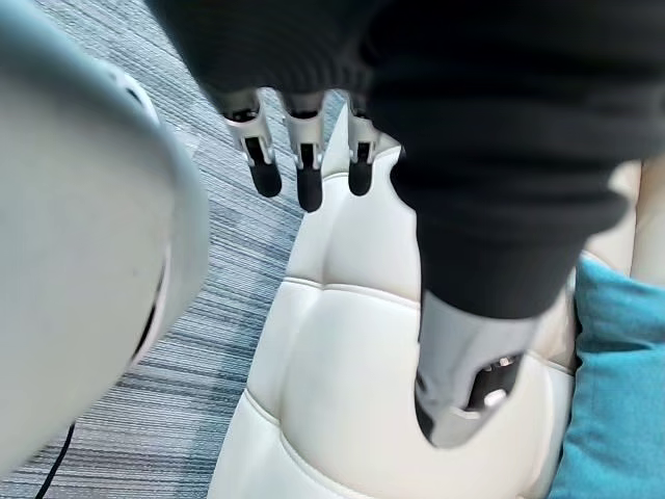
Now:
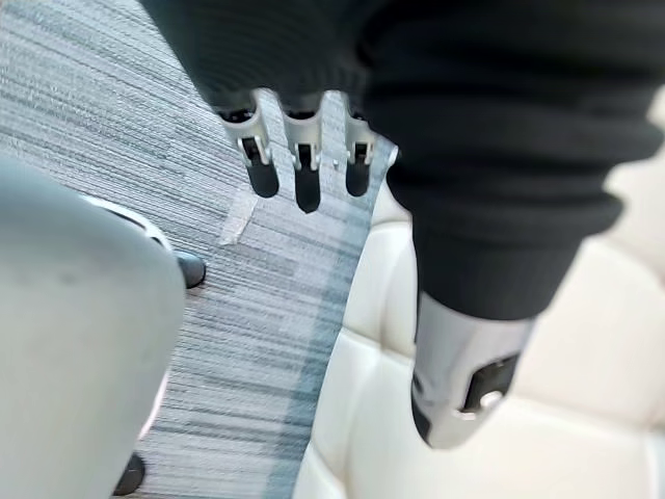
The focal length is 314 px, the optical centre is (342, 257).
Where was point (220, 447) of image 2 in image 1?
[144, 400]
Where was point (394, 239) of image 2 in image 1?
[339, 188]
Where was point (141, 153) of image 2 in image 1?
hidden
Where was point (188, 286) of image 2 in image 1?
hidden
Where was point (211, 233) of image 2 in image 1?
hidden
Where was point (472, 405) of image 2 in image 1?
on the gripper
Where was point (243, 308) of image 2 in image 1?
hidden
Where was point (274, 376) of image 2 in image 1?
[209, 328]
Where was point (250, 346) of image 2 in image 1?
hidden
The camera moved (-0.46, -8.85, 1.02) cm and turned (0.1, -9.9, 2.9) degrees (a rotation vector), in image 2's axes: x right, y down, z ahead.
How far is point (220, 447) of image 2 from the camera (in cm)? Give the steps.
In image 1: (144, 400)
Lens distortion: small
With the camera's turn undone = (144, 400) rotated by (-0.1, 9.9, -2.9) degrees = (219, 396)
Shift in y = 396 - 447 = -51 px
Pixels from centre = 396 - 257 = 139 px
Depth = (focal length * move down - pixels from centre * move ahead) / shift = (314 * (-8.85) - 139 * 1.02) / (-51) = (-2778.9 - 141.78) / (-51) = -2920.68 / (-51) = 57.3 cm
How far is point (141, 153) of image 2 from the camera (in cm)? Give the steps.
In image 1: hidden, so can't triangulate
Estimated depth: about 54.5 cm
